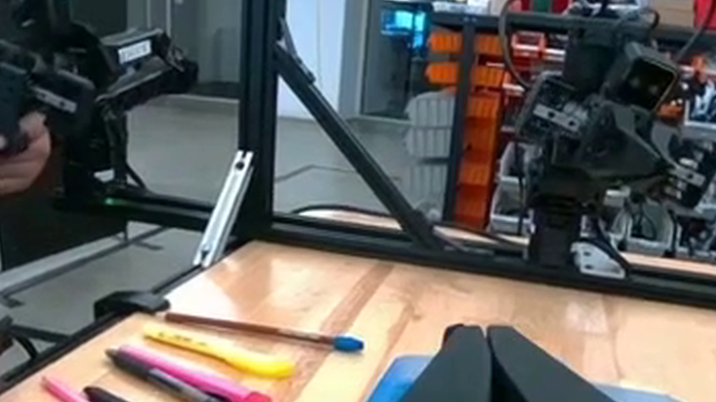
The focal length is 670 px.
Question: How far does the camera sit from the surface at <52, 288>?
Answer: 9.1 feet

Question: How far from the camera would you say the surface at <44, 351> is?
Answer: 1.7 feet

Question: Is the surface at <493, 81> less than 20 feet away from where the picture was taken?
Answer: yes

